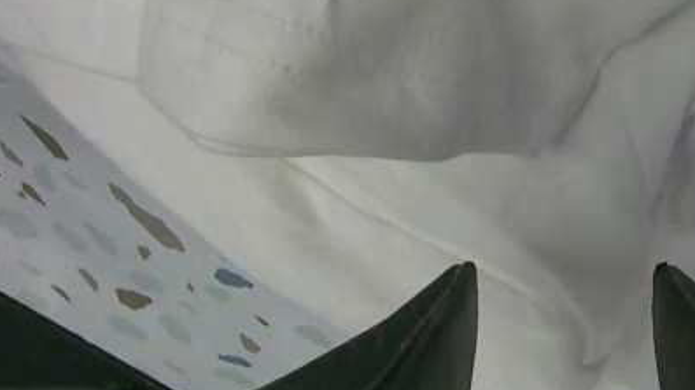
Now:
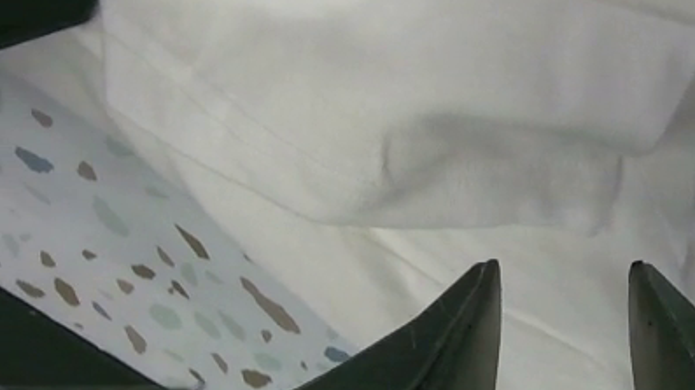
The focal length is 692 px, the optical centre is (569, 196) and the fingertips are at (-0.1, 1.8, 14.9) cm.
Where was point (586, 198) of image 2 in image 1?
[557, 105]
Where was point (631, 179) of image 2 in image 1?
[607, 91]
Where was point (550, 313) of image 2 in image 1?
[488, 249]
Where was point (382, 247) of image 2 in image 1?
[288, 164]
